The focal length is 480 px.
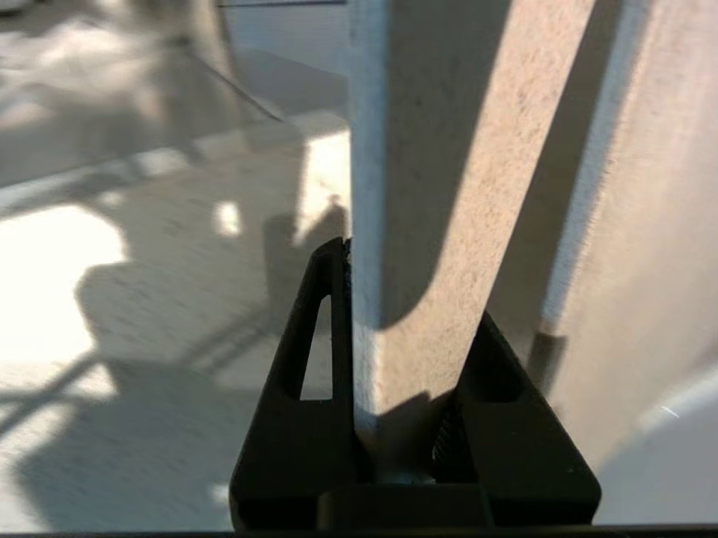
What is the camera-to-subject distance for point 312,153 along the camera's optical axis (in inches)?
6.35

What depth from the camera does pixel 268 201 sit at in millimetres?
162

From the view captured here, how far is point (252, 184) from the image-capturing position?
157 mm

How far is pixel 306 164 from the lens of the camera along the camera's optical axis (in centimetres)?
16.2

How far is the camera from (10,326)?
0.14 metres

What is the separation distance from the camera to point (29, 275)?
140mm

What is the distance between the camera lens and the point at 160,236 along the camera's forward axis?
15.1 centimetres

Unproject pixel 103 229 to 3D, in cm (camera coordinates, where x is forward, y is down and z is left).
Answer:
(14.3, -1.2, 7.9)

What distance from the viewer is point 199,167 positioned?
14.9 centimetres

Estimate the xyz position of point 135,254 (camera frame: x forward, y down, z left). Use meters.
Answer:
(0.150, -0.005, 0.072)

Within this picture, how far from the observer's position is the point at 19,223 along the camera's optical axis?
133mm

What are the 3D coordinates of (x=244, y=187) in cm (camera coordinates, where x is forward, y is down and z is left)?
(15.6, -2.7, 3.8)
